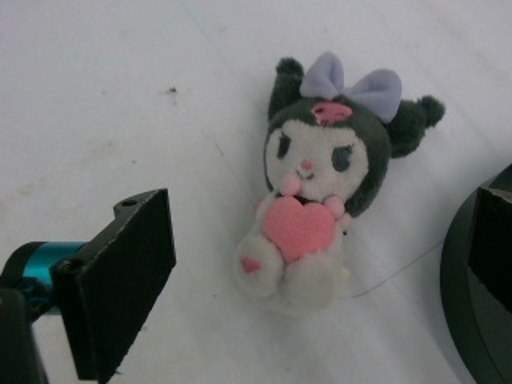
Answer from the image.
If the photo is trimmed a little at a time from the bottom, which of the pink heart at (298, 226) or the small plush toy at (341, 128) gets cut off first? the pink heart
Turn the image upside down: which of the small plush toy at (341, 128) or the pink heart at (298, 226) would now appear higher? the pink heart
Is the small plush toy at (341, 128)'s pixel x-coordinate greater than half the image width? yes
